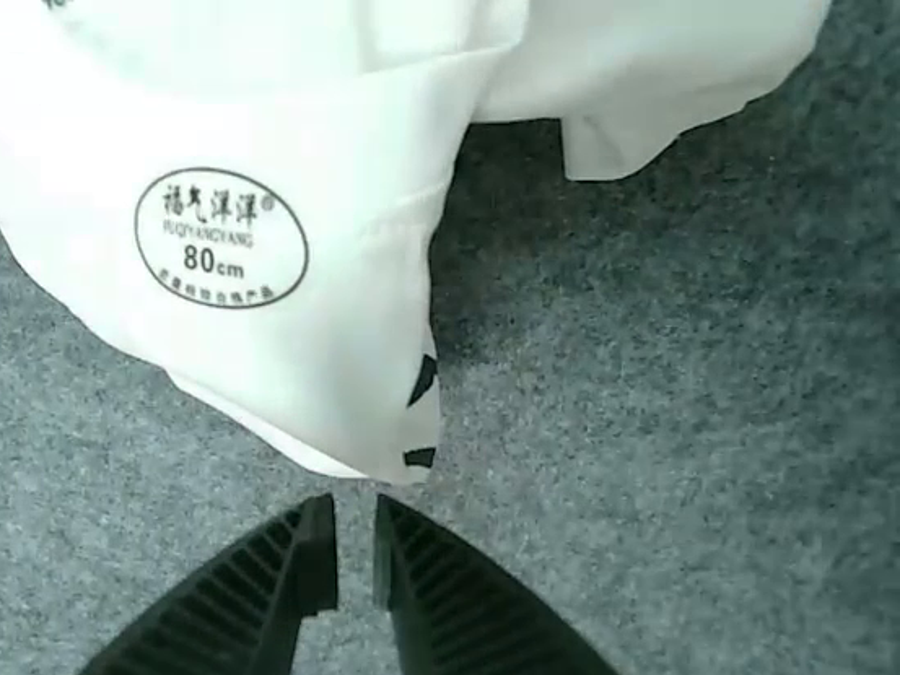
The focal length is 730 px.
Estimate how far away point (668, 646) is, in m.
0.22
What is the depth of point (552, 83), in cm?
13.1
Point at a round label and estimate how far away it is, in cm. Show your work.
Location: (222, 243)
Endpoints: (222, 171), (222, 306)
Apparent span = 306 - 171 = 135 px
Actual span ~ 2.1 cm
Depth = focal length * actual span / apparent span = 730 * 2.1 / 135 = 11.4 cm
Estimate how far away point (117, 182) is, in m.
0.12
